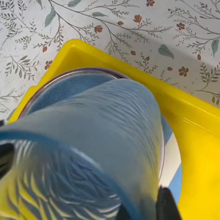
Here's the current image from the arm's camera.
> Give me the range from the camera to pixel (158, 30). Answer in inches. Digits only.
16
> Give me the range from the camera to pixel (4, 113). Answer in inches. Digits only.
17
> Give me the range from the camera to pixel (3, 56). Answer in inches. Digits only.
18
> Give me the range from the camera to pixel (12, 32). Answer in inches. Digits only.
19
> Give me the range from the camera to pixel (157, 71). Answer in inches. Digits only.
16
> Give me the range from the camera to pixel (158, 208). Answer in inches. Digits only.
3
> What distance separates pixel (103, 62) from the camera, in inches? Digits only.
13
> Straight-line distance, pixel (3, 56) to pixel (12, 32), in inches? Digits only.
2
